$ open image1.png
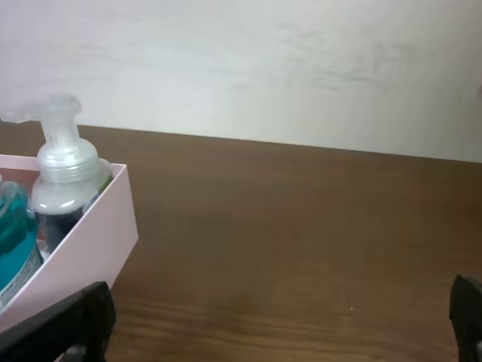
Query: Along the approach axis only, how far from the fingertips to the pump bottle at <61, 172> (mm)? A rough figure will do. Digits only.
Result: 153
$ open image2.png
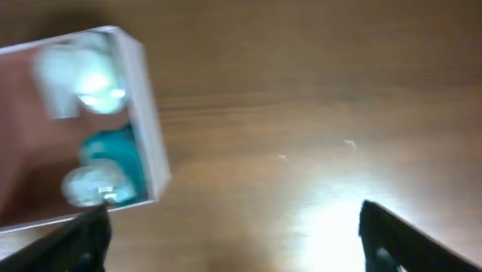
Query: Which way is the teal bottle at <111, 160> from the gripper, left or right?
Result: left
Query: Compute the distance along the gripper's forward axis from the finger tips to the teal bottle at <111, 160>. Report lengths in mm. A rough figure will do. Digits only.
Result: 144
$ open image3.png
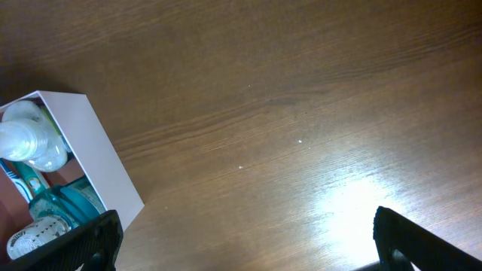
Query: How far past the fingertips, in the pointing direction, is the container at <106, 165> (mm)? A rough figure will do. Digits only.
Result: 204
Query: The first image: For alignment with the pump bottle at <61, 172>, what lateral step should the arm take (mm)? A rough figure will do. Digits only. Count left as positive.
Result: +159
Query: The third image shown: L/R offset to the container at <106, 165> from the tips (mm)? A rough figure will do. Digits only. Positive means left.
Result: +178
